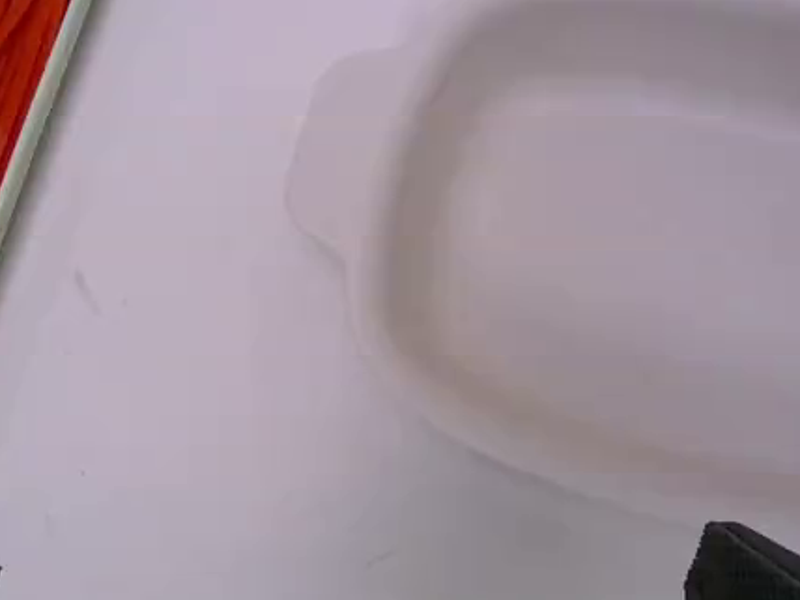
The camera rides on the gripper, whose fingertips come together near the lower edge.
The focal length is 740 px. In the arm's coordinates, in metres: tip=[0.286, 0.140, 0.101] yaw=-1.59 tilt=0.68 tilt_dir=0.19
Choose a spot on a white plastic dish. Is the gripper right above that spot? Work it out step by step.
White plastic dish: pixel (636, 260)
Where the gripper would land: (420, 505)
Offset right in the image ~ 0.070 m
Offset up in the image ~ 0.073 m
Image right, in the arm's axes = (cos(yaw), sin(yaw)) = (cos(-1.59), sin(-1.59)) = (-0.019, -1.000)
Image up, in the arm's axes = (-sin(yaw), cos(yaw)) = (1.000, -0.019)
Move = offset right * image right + offset up * image up = 0.070 * (-0.019, -1.000) + 0.073 * (1.000, -0.019) = (0.072, -0.071) m
Goal = tip + move = (0.286, 0.140) + (0.072, -0.071) = (0.358, 0.069) m
Distance to move = sqrt(0.072**2 + (-0.071)**2) = 0.101 m
Lined up (within 0.02 m)? 0.101 >= 0.02, so no
